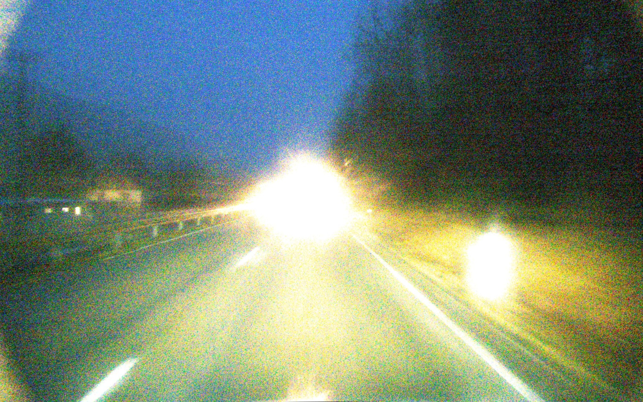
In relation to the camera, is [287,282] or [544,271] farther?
[287,282]

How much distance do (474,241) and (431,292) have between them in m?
1.06

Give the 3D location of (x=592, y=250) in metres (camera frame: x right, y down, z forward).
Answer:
(4.20, 0.79, 8.55)

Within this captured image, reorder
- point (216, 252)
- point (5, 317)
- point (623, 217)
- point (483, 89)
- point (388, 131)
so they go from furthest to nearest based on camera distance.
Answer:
point (388, 131) → point (483, 89) → point (216, 252) → point (623, 217) → point (5, 317)

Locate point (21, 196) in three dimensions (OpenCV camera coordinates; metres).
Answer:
(-11.30, -0.06, 20.01)

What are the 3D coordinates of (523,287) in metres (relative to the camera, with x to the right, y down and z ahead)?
(3.14, 1.37, 8.64)

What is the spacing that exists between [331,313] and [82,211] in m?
73.0

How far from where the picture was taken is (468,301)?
851 centimetres

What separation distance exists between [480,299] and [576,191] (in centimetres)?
572

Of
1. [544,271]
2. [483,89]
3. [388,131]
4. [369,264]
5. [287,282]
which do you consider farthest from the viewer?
[388,131]

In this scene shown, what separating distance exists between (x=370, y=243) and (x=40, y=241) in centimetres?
1017

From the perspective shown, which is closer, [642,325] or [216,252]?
[642,325]

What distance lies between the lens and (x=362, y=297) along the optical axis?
27.6 feet

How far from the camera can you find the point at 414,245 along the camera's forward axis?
16.7m

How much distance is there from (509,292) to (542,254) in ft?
5.45

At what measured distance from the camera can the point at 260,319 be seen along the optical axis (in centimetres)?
680

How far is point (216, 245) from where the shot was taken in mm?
17143

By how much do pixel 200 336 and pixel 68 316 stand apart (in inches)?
77.2

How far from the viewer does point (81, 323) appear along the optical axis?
668 cm

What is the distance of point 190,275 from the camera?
10526 millimetres

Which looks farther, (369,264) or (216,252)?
(216,252)

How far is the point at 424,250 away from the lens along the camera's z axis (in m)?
15.2

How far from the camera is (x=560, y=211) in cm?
1362
